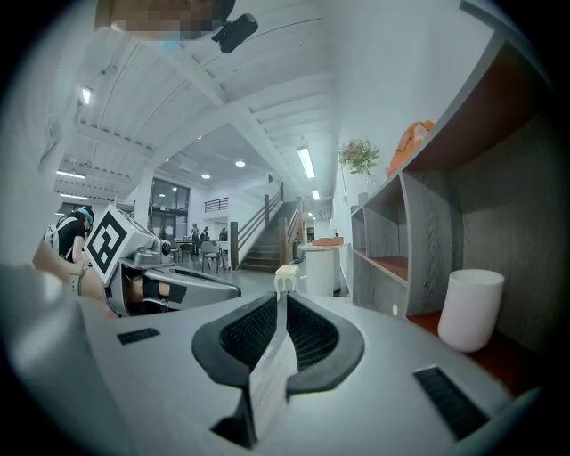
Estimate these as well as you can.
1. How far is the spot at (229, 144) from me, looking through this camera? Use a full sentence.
Measured from the camera, the spot at (229, 144) is 235 centimeters away.
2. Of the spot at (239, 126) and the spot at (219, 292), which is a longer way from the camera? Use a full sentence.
Of the spot at (239, 126) and the spot at (219, 292), the camera is farther from the spot at (239, 126).
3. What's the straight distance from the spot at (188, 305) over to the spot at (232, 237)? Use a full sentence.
The distance of the spot at (188, 305) from the spot at (232, 237) is about 366 centimeters.
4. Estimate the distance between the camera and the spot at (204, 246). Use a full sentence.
The z-distance from the camera to the spot at (204, 246) is 312 centimeters.
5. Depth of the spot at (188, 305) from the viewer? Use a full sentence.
In camera coordinates, the spot at (188, 305) has a depth of 11 centimeters.
